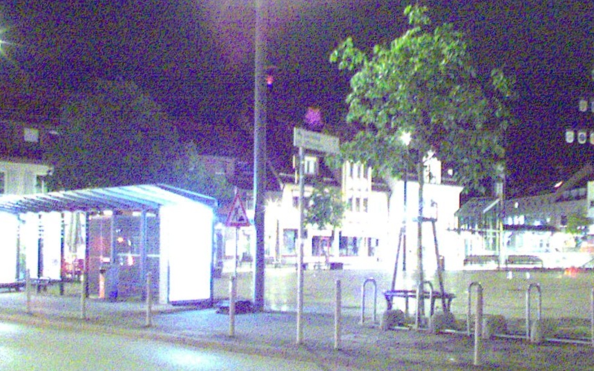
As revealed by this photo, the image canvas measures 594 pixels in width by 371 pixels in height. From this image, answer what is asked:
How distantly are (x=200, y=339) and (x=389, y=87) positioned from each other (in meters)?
4.82

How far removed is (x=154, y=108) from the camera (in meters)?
34.2

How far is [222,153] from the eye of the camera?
51.6 meters

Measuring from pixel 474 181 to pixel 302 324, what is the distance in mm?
4219

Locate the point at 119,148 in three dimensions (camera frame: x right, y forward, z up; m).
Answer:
(-8.25, 31.81, 1.64)

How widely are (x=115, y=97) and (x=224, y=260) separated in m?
20.6

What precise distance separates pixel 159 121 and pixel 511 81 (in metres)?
25.0

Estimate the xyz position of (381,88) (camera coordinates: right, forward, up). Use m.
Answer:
(1.34, 11.17, 1.49)

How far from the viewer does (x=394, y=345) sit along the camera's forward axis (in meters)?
9.55

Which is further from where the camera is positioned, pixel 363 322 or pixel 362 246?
pixel 362 246

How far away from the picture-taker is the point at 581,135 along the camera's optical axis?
23.3 m

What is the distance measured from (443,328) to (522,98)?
4.22m

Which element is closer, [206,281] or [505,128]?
[505,128]

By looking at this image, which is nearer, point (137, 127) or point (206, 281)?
point (206, 281)

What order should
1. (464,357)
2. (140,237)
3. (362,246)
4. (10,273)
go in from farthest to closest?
(362,246) → (10,273) → (140,237) → (464,357)

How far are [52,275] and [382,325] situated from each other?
42.1 ft

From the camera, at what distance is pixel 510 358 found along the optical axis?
847 cm

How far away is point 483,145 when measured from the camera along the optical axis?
1177 centimetres

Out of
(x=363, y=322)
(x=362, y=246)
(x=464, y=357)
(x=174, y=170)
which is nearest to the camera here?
(x=464, y=357)

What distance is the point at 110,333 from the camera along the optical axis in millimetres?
11341

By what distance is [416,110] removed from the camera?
13475 millimetres

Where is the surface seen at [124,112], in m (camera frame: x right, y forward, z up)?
(-8.42, 33.65, 3.45)

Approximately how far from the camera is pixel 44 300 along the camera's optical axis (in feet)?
58.6
